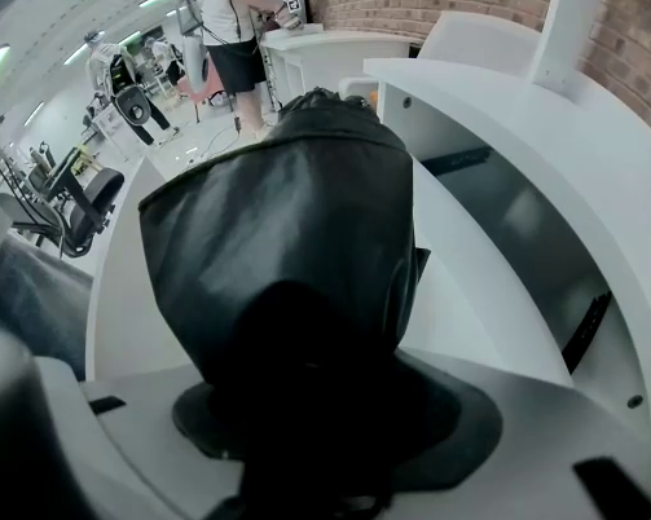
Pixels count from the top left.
Estimate how far pixel column 463, row 122 lies from the black folded umbrella seen at column 284, row 207 in the physical scene. They're about 4.8 inches apart.
is the black folded umbrella seen at column 284, row 207 further away than 7 inches from cam No
What's the distance from my viewpoint to pixel column 463, row 122? Roughly 3.6 inches from the viewpoint.
Which of pixel column 416, row 87 or pixel column 417, row 131 is the shorter distance from the camera? Pixel column 416, row 87 sits closer.
